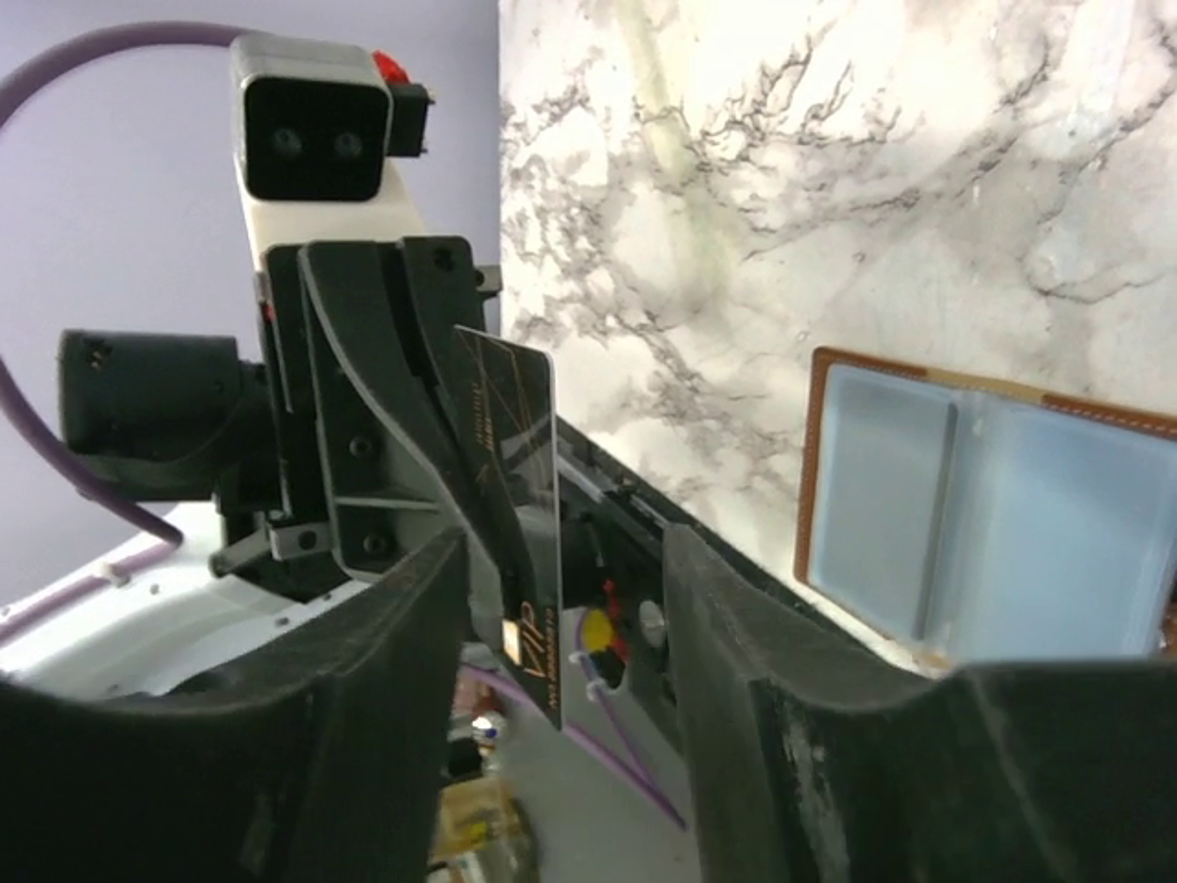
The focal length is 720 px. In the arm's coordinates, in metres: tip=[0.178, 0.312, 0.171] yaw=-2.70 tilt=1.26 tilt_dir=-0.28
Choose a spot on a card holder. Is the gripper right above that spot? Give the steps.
Card holder: pixel (990, 519)
Where the gripper would land: (1034, 472)
Error right in the picture ≈ -0.014 m
Error up in the picture ≈ -0.018 m
Picture right, in the arm's axes = (cos(yaw), sin(yaw)) = (cos(-2.70), sin(-2.70)) = (-0.904, -0.427)
Picture up, in the arm's axes = (-sin(yaw), cos(yaw)) = (0.427, -0.904)
Move = error right * picture right + error up * picture up = -0.014 * (-0.904, -0.427) + (-0.018) * (0.427, -0.904) = (0.005, 0.022) m
Target = tip + move = (0.178, 0.312) + (0.005, 0.022) = (0.183, 0.334) m
Distance to move = sqrt(0.005^2 + 0.022^2) = 0.023 m
Lined up (within 0.02 m)? 0.023 >= 0.02, so no
